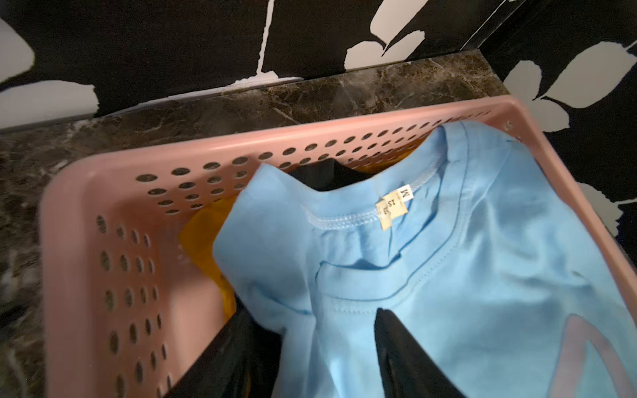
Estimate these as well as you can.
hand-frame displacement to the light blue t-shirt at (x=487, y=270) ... Right by 11.8 cm / down by 2.3 cm / forward by 5.0 cm.
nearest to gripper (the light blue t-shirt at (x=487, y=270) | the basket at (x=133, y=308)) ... The basket.
